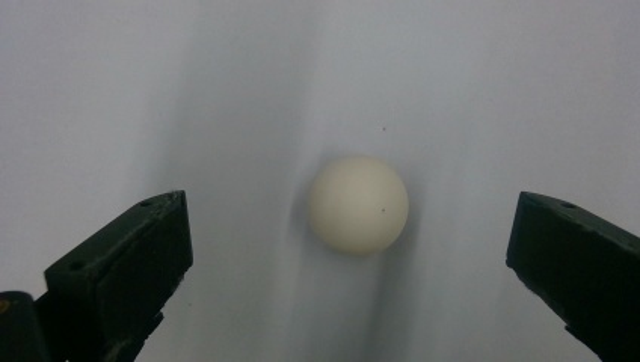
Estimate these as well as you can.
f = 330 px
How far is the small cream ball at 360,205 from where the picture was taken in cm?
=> 11.6 cm.
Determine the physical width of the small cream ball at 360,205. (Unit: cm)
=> 3.8 cm.
